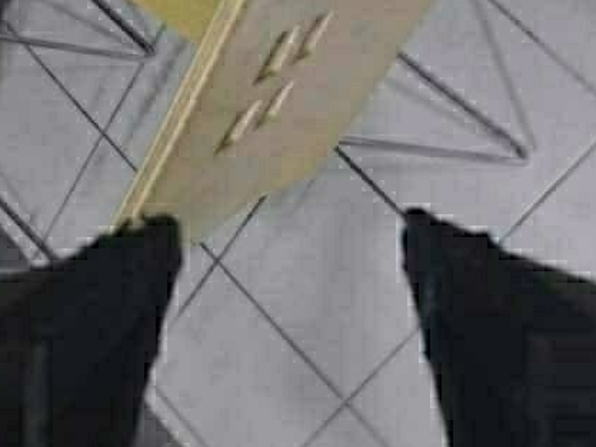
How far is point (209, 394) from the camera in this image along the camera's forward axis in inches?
54.23

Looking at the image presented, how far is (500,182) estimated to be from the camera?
1.032 m

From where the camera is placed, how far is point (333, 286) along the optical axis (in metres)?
1.199

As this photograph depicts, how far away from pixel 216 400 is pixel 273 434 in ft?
0.342

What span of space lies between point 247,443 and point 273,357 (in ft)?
0.522

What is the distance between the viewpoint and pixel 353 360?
1.216 metres

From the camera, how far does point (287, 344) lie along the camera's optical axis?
126.9 cm

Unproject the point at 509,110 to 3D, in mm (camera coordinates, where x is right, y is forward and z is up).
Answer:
(233, 1003, 125)

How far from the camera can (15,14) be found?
138.1 cm

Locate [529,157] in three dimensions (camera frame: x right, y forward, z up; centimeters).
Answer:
(25.5, 100.6, 7.3)

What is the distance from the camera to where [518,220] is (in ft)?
3.399

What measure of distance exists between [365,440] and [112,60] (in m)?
0.634

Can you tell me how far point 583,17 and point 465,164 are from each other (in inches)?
8.49

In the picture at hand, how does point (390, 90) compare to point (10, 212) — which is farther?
point (10, 212)

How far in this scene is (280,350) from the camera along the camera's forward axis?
1279 millimetres

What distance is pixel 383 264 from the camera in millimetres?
1148

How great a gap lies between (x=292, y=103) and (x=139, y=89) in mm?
866

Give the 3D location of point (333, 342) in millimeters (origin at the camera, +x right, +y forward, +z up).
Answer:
(47, 1225, -157)

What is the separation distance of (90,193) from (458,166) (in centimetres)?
60.2

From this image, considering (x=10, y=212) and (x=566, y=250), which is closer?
(x=566, y=250)
